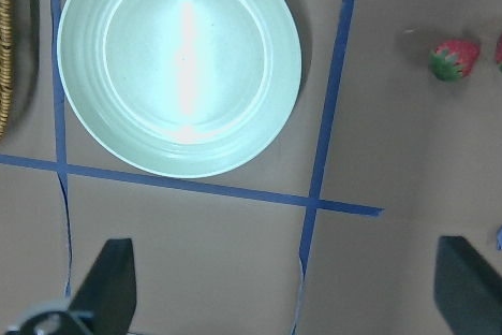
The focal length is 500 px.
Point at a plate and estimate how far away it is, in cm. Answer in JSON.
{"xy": [180, 51], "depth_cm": 41.3}
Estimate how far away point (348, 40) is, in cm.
40.0
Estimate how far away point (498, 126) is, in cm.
41.2
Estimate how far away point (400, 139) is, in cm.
42.5
